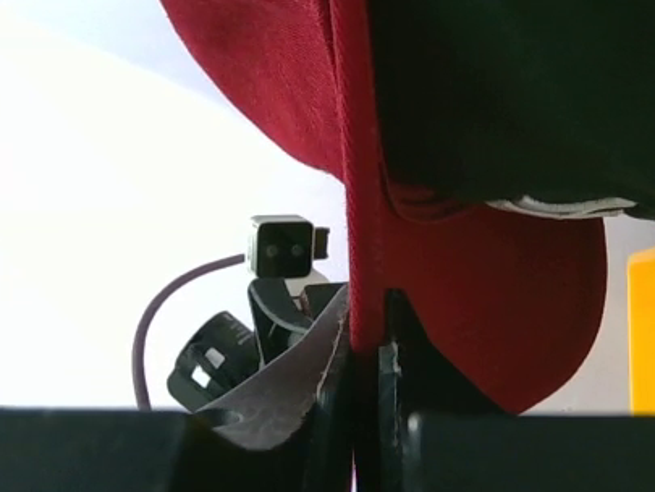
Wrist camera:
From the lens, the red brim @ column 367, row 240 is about 11.6 centimeters away.
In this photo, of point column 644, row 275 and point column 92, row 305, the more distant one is point column 92, row 305.
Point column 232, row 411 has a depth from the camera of 8.0 centimeters.
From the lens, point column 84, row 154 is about 94.2 centimeters away.
